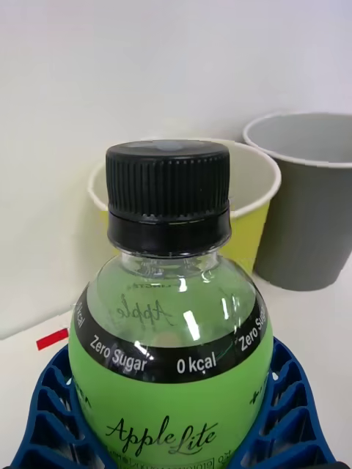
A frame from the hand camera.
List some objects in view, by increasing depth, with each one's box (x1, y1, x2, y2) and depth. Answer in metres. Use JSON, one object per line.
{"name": "yellow paper cup", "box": [87, 138, 281, 274], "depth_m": 0.349}
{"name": "gray paper cup", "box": [243, 113, 352, 291], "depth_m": 0.395}

